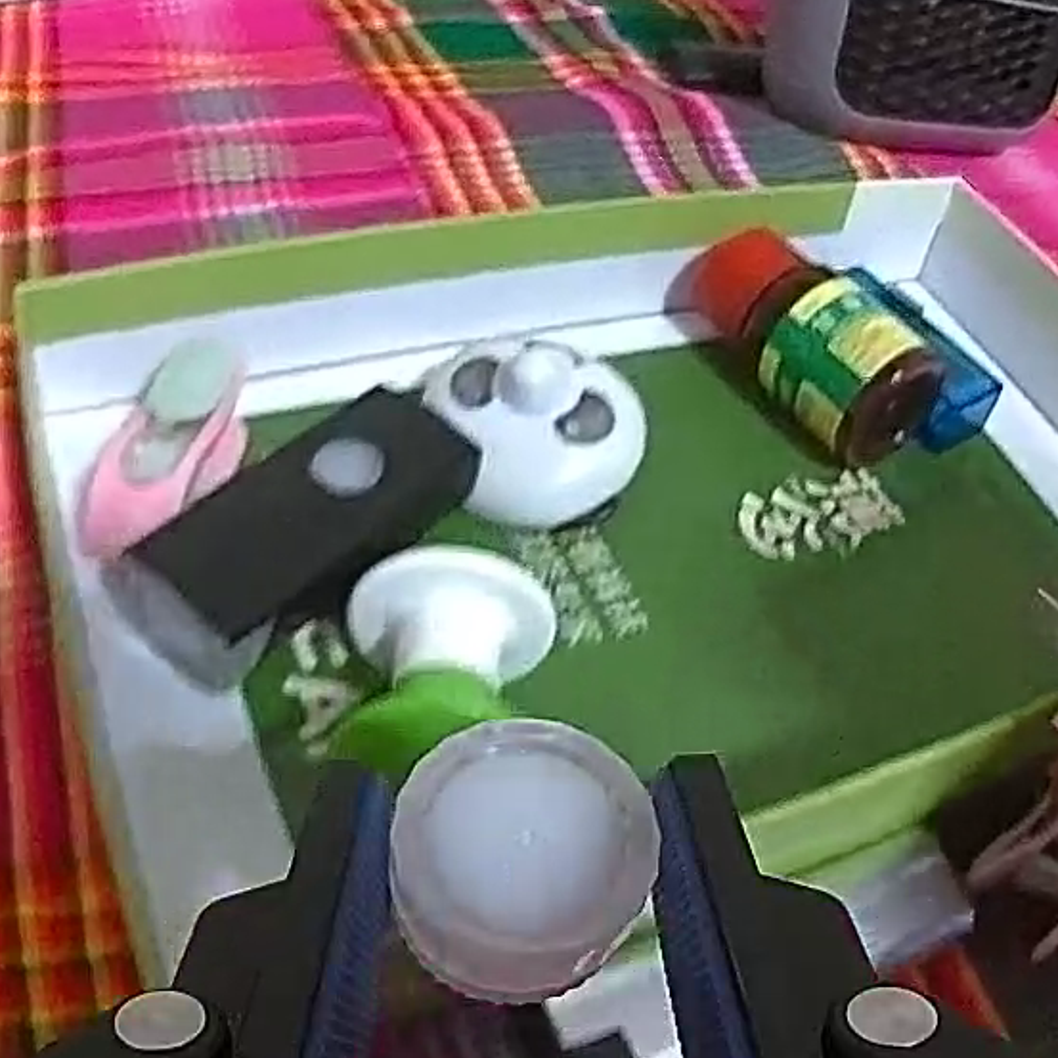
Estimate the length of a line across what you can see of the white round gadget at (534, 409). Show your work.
Actual size ≈ 3.9 cm
Edge pixels: (506, 338), (580, 523)
Size in the image = √((580 − 506)² + (523 − 338)²) = 199 px
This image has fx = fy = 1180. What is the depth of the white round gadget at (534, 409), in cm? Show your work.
Distance = focal length × actual size ÷ size in the image = 1180 × 3.9 ÷ 199 = 23.1 cm
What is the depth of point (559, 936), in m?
0.108
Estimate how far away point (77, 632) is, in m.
0.169
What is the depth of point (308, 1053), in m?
0.076
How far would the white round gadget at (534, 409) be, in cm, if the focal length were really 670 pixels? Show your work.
Distance = focal length × actual size ÷ size in the image = 670 × 3.9 ÷ 199 = 13.1 cm
